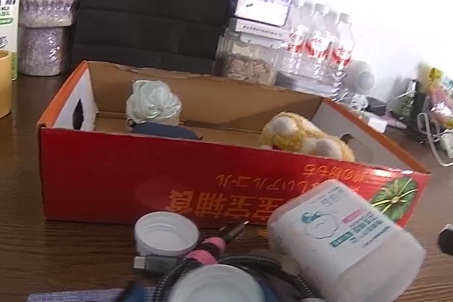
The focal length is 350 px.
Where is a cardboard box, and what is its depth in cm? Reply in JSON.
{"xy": [102, 174], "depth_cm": 21.7}
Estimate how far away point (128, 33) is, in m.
0.545
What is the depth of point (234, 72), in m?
0.604
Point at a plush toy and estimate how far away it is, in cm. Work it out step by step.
Location: (289, 131)
Edges: (263, 127), (342, 141)
Size in the image = sqrt((342 - 263)^2 + (141 - 127)^2) = 80 px
Actual size: about 7.6 cm
Distance from the camera = focal length * actual size / size in the image = 350 * 7.6 / 80 = 33.2 cm
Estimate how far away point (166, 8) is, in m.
0.531
